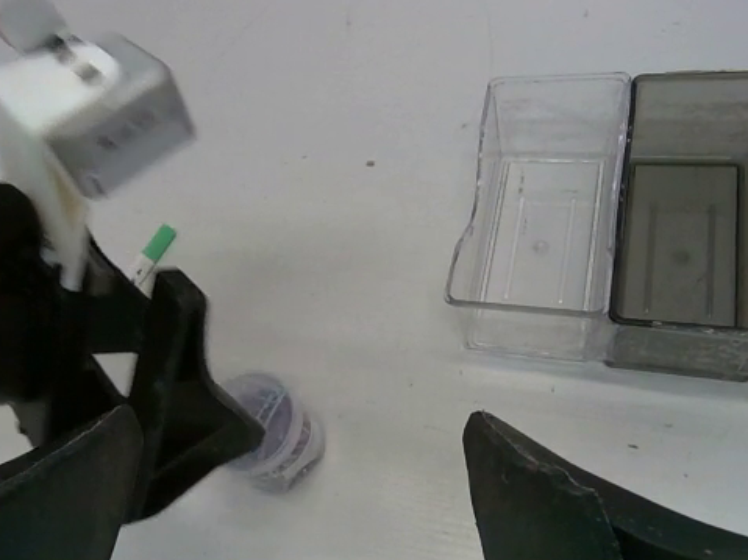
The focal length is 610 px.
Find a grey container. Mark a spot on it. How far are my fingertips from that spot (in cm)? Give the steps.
Where the fingertips would meet: pixel (300, 423), depth ≈ 14.9 cm
Grey container: pixel (706, 284), depth ≈ 35.0 cm
Forward = object depth - fingertip depth = 35.0 - 14.9 = 20.1 cm
Right of the fingertips ≈ 22.6 cm
Down from the fingertips ≈ -5.8 cm
Distance = √(forward² + right² + down²) = √(20.1² + 22.6² + (-5.8)²) = 30.8 cm
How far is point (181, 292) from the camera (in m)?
0.19
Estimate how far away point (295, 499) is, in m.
0.37
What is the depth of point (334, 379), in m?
0.39
